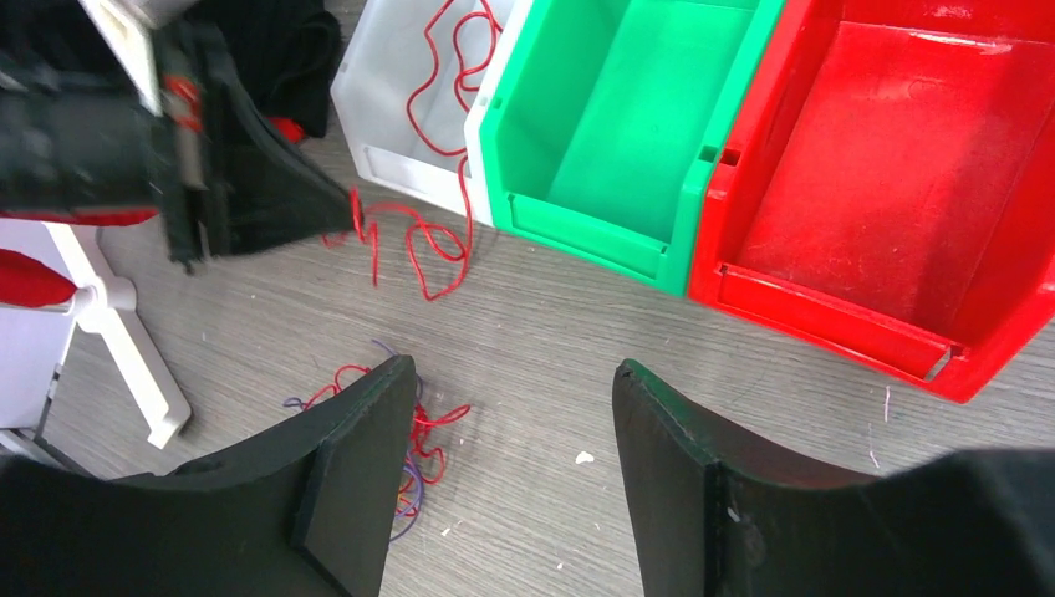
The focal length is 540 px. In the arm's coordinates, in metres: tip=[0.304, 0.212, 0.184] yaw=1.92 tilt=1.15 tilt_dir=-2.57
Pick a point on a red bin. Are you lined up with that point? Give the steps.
Red bin: at (877, 236)
Where the gripper would land if lowered straight down: (650, 398)
Offset right in the image ~ 0.116 m
Offset up in the image ~ 0.074 m
Image right, in the arm's axes = (cos(yaw), sin(yaw)) = (cos(1.92), sin(1.92)) = (-0.342, 0.940)
Image up, in the arm's axes = (-sin(yaw), cos(yaw)) = (-0.940, -0.342)
Move = offset right * image right + offset up * image up = 0.116 * (-0.342, 0.940) + 0.074 * (-0.940, -0.342) = (-0.109, 0.084) m
Target = tip + move = (0.304, 0.212) + (-0.109, 0.084) = (0.195, 0.296) m
Distance to move = sqrt((-0.109)**2 + 0.084**2) = 0.138 m
Lined up (within 0.02 m)? 0.138 >= 0.02, so no
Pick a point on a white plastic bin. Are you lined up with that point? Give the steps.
White plastic bin: at (386, 65)
Where the gripper would land if lowered straight down: (650, 398)
Offset right in the image ~ -0.145 m
Offset up in the image ~ 0.215 m
Image right, in the arm's axes = (cos(yaw), sin(yaw)) = (cos(1.92), sin(1.92)) = (-0.342, 0.940)
Image up, in the arm's axes = (-sin(yaw), cos(yaw)) = (-0.940, -0.342)
Move = offset right * image right + offset up * image up = -0.145 * (-0.342, 0.940) + 0.215 * (-0.940, -0.342) = (-0.153, -0.210) m
Target = tip + move = (0.304, 0.212) + (-0.153, -0.210) = (0.151, 0.002) m
Distance to move = sqrt((-0.153)**2 + (-0.210)**2) = 0.260 m
Lined up (within 0.02 m)? 0.260 >= 0.02, so no
